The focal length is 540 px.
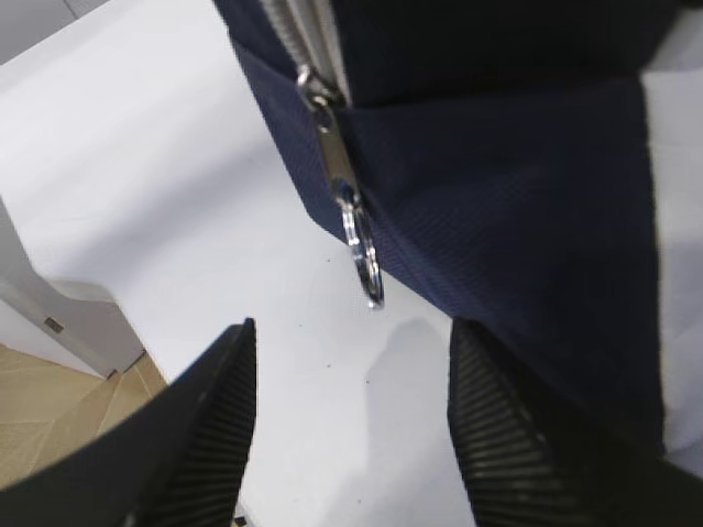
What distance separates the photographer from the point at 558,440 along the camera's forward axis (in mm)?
75

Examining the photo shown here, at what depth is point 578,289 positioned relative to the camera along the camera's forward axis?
108 millimetres

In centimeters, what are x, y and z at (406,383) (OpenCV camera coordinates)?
(1.7, 3.7, 16.7)

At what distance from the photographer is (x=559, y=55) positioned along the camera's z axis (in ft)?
0.273

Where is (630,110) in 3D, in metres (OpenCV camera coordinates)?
(0.046, -0.025, 0.088)

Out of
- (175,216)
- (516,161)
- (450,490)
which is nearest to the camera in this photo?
(516,161)

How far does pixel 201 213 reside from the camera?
0.257m

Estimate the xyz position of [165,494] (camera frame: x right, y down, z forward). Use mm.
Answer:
(-22, 28, 67)

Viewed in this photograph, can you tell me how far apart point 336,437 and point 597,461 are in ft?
0.334

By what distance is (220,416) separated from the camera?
0.304 feet

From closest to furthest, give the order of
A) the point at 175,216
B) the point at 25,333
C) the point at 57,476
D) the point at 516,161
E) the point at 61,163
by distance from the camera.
the point at 57,476 → the point at 516,161 → the point at 175,216 → the point at 61,163 → the point at 25,333

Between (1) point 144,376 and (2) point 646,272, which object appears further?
(1) point 144,376

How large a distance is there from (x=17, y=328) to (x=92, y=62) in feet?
3.246

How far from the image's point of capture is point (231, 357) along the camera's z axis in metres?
0.099

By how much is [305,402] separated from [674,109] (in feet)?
0.421

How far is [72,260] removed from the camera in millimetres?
267

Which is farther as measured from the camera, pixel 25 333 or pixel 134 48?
pixel 25 333

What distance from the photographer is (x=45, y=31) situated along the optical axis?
36.55 inches

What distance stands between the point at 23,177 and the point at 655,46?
0.372m

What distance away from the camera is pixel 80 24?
1.803ft

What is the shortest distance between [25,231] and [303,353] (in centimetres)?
20.7

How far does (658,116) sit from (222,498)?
98 millimetres

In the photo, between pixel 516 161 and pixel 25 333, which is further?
pixel 25 333
